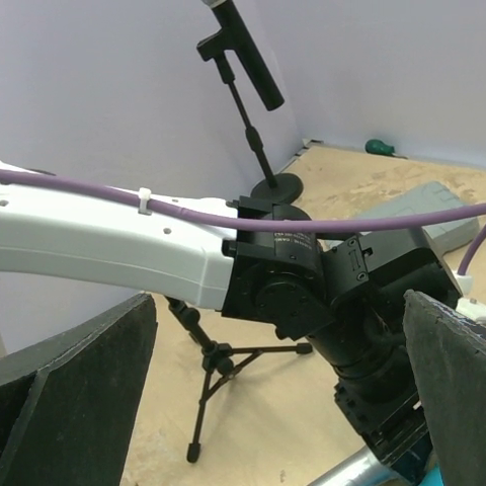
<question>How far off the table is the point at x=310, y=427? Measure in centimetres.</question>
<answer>It's 0.0 cm up.</answer>
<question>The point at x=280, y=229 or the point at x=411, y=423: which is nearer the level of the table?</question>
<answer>The point at x=411, y=423 is lower.</answer>
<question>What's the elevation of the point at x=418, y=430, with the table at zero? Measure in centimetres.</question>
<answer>Its height is 10.6 cm.</answer>
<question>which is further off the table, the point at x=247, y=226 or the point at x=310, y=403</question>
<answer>It's the point at x=247, y=226.</answer>
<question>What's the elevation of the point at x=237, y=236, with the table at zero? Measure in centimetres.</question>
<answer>It's 30.4 cm up.</answer>
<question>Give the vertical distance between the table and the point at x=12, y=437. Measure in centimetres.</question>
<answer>It's 40.7 cm up.</answer>
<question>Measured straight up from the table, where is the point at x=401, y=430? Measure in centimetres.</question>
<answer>Its height is 10.9 cm.</answer>
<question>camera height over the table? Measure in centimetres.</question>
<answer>It's 46.0 cm up.</answer>
